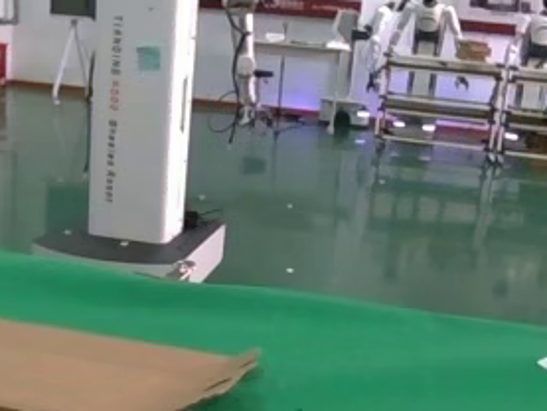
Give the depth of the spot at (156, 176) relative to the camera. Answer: It's about 101.4 inches away.
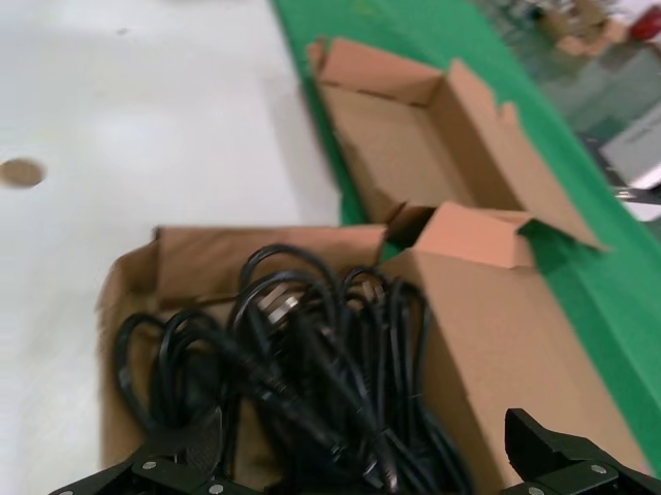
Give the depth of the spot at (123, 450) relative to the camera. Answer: It's about 7.5 inches away.
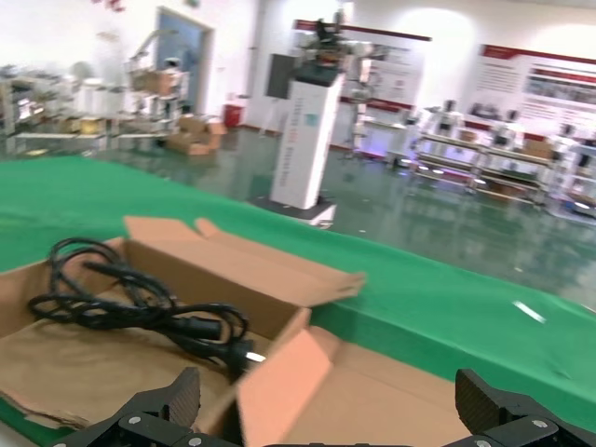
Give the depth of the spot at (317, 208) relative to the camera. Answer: It's about 106.2 inches away.
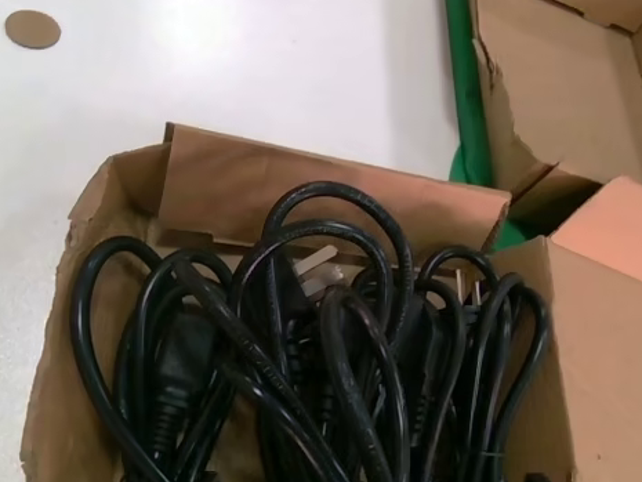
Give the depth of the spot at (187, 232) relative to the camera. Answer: It's about 10.6 inches away.
